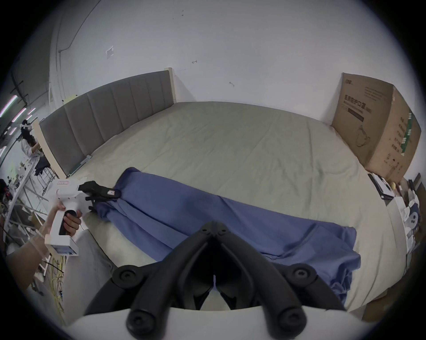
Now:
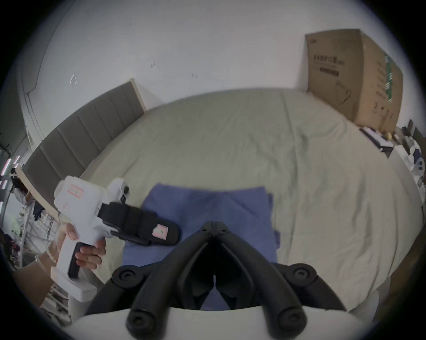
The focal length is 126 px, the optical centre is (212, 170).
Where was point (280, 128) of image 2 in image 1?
[303, 158]
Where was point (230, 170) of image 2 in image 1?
[258, 185]
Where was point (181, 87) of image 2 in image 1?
[216, 91]
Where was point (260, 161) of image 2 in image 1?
[283, 184]
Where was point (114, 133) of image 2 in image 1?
[141, 115]
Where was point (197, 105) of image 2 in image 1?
[230, 113]
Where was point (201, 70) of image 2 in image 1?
[239, 80]
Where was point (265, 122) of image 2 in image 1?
[291, 149]
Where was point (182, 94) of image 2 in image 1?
[215, 97]
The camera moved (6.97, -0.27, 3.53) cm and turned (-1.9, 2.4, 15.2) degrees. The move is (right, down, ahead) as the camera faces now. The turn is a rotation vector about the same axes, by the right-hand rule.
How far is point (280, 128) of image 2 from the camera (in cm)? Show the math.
In image 1: (303, 158)
Lens distortion: too large to triangulate
Estimated depth ≈ 35.2 cm
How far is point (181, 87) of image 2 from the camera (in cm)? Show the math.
In image 1: (216, 91)
Lens distortion: too large to triangulate
Estimated depth ≈ 91.7 cm
